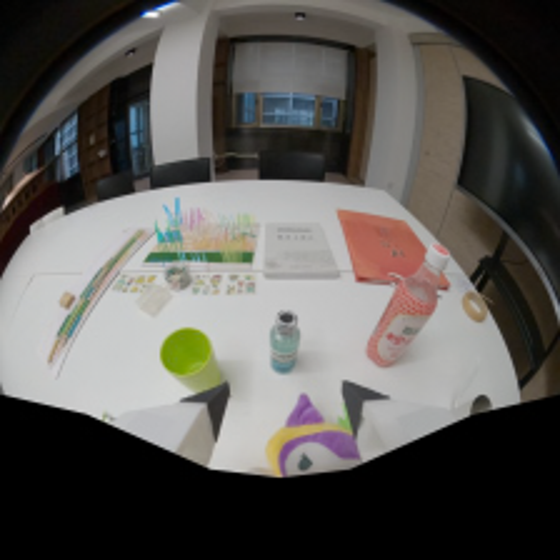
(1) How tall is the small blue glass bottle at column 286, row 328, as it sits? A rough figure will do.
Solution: The small blue glass bottle at column 286, row 328 stands 12 centimetres high.
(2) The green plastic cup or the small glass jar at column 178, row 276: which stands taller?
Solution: The one that's taller is the green plastic cup.
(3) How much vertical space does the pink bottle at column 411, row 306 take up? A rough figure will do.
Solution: In this pose, the height of the pink bottle at column 411, row 306 is 22 centimetres.
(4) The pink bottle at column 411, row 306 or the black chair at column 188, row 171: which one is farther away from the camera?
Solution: For the pink bottle at column 411, row 306 versus the black chair at column 188, row 171, the deeper object is the black chair.
